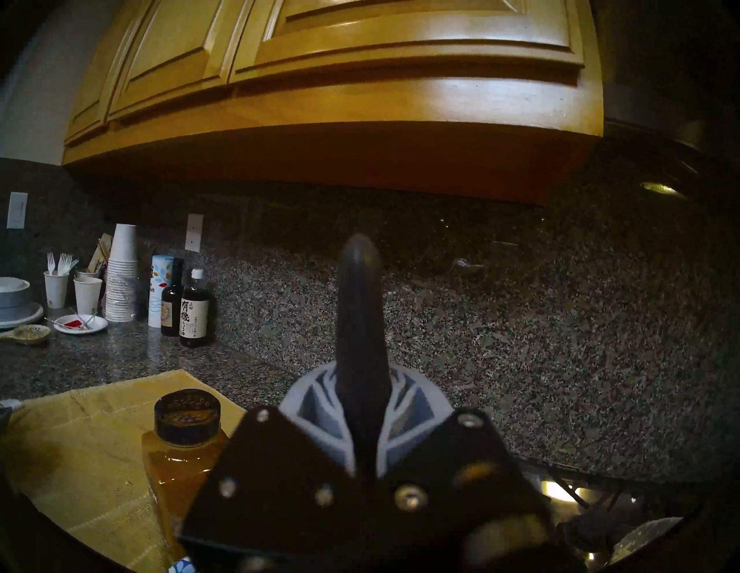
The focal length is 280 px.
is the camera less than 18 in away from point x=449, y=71 Yes
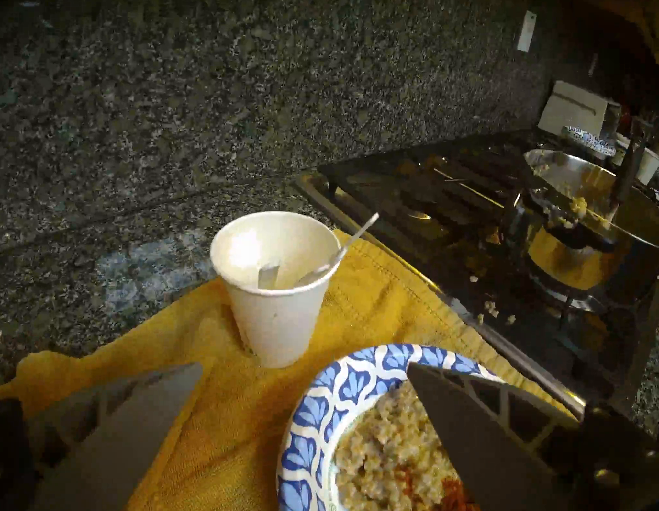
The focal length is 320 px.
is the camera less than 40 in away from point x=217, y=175 Yes
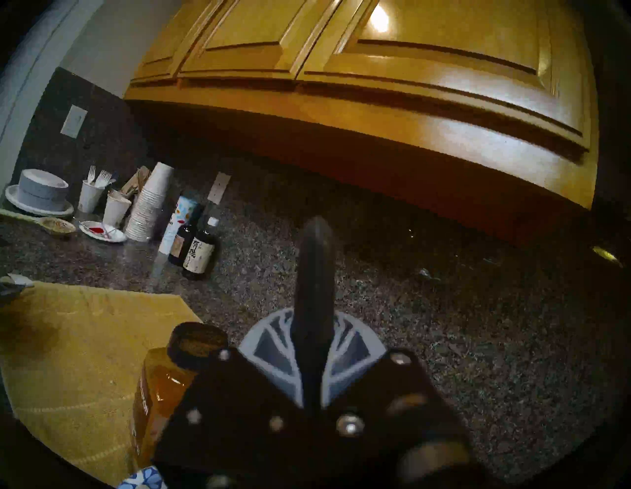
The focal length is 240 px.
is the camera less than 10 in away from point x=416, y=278 No
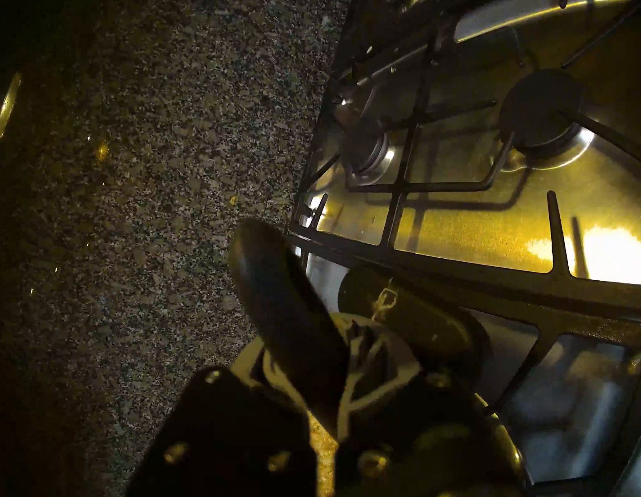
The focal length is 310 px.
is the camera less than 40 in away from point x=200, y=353 Yes
